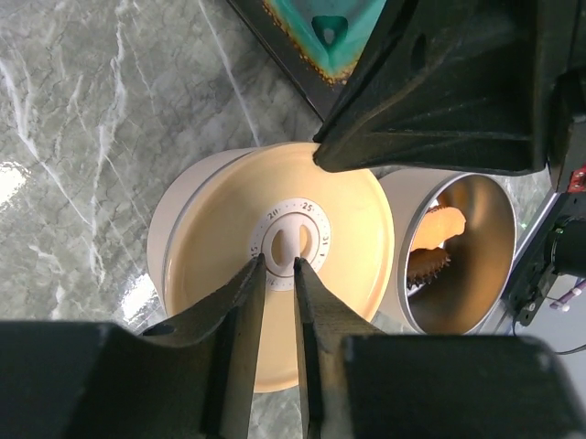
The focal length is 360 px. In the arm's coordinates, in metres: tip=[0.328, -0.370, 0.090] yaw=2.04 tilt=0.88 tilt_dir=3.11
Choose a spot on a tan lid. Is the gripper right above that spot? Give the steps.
Tan lid: at (236, 210)
Where the gripper would land: (269, 260)
Offset right in the image ≈ -0.016 m
Offset up in the image ≈ 0.023 m
Image right, in the arm's axes = (cos(yaw), sin(yaw)) = (cos(2.04), sin(2.04)) = (-0.452, 0.892)
Image up, in the arm's axes = (-sin(yaw), cos(yaw)) = (-0.892, -0.452)
Move = offset right · image right + offset up · image up = -0.016 · (-0.452, 0.892) + 0.023 · (-0.892, -0.452) = (-0.013, -0.025) m
New position = tip + move = (0.328, -0.370) + (-0.013, -0.025) = (0.315, -0.395) m
Length of the move = √((-0.013)² + (-0.025)²) = 0.028 m
Lined up (within 0.02 m)? 0.028 ≥ 0.02, so no
